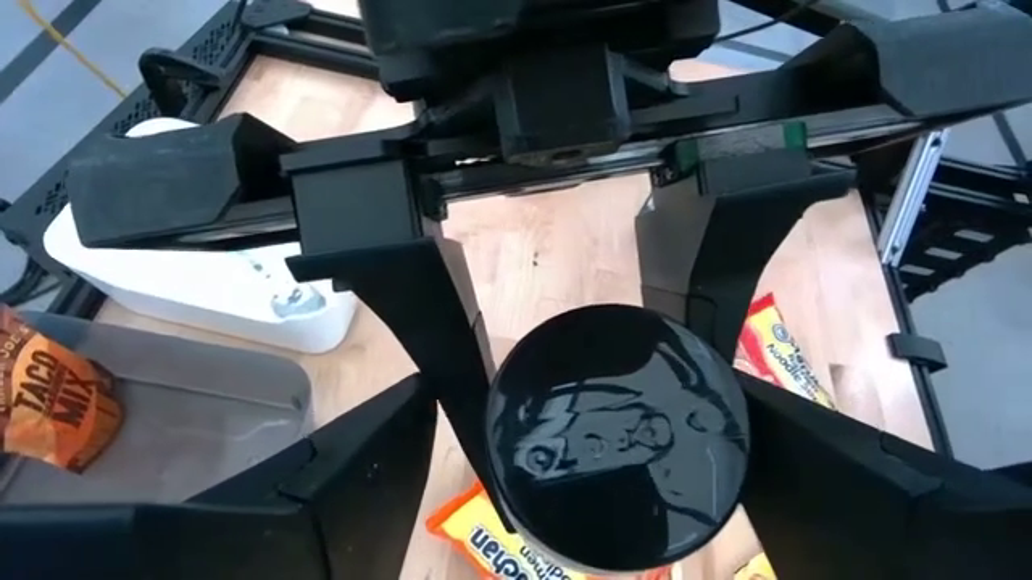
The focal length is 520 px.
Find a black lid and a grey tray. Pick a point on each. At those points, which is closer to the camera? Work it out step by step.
Black lid: pixel (621, 435), depth: about 8.9 cm
Grey tray: pixel (178, 379), depth: about 37.3 cm
Compare the depths: 8.9 < 37.3
Closer to the camera: black lid
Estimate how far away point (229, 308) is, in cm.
36.2
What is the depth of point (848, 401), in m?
0.478
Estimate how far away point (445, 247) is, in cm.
10.5
